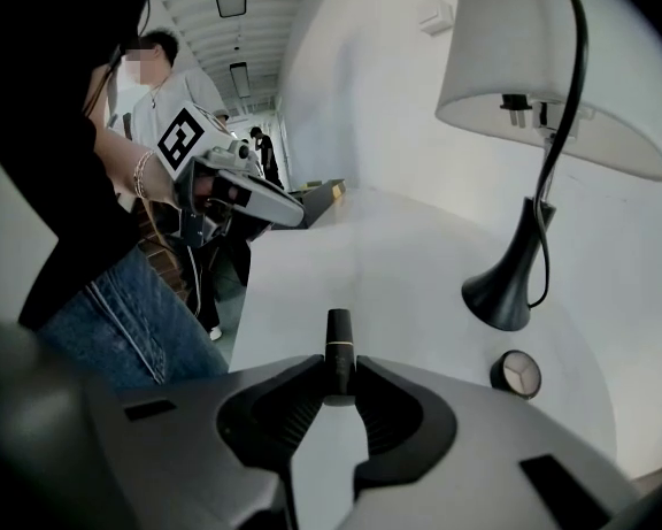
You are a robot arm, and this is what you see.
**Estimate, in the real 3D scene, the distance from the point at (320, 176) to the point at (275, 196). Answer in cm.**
158.4 centimetres

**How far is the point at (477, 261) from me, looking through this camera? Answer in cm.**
24.3 centimetres

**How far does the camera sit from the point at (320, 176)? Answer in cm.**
157.3 centimetres

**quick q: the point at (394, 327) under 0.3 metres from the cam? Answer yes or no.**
yes

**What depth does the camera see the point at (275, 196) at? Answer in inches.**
7.5 inches

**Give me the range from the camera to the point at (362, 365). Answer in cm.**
9.2 centimetres

